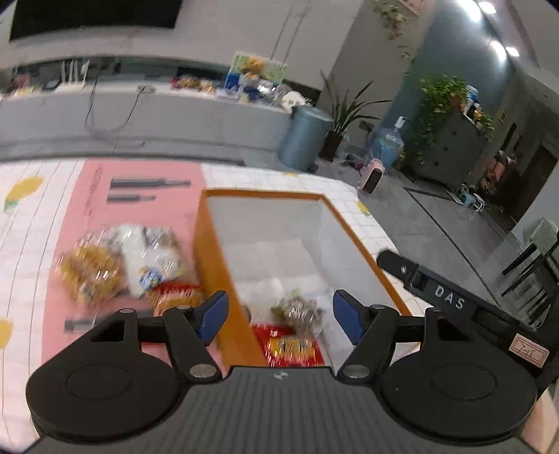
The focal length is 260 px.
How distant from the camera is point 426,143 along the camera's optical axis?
7.337ft

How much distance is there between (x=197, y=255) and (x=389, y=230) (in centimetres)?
140.6

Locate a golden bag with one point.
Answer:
[89, 276]

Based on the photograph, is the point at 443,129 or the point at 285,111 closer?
the point at 285,111

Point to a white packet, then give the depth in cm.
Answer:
[149, 258], 28.3 cm

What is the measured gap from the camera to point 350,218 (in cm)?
64.0

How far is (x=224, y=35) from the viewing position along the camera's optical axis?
1.271m

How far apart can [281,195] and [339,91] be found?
73.03 inches

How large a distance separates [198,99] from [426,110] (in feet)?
6.985

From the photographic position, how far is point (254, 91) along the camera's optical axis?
1487mm

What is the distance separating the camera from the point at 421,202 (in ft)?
7.037

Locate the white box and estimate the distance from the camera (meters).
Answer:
(280, 224), 0.447 meters

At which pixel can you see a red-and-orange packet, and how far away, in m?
(176,295), 0.288 m

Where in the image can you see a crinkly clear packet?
(299,313)

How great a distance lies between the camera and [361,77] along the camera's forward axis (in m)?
1.786

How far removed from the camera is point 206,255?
0.313 m

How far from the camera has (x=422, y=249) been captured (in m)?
1.519

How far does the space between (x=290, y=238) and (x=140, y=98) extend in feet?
4.291

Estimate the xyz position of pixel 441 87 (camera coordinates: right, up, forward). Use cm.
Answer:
(154.2, 140.5, 187.9)

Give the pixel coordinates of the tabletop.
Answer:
(31,217)

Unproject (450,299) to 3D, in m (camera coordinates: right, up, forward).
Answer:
(0.110, -0.044, 0.141)

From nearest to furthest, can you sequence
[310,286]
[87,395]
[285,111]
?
[87,395] → [310,286] → [285,111]

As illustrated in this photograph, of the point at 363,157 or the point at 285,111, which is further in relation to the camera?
the point at 363,157
